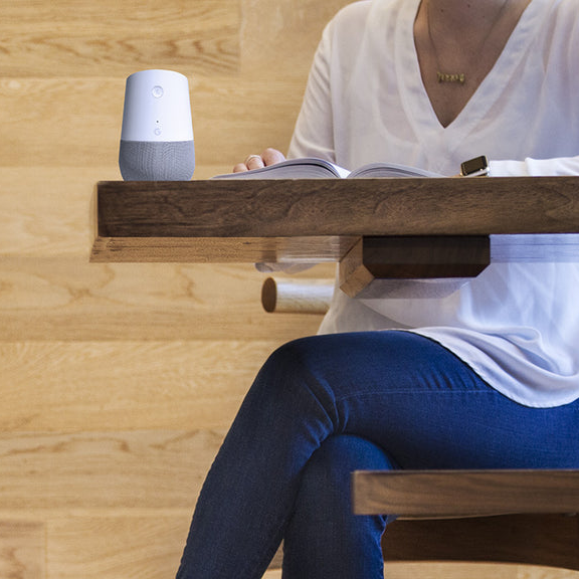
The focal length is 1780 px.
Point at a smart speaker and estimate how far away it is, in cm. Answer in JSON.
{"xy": [157, 128], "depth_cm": 236.2}
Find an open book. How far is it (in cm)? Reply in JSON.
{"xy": [329, 172], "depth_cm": 222.8}
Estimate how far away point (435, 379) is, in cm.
244.0
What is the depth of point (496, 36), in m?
2.790
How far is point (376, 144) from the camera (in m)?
2.875
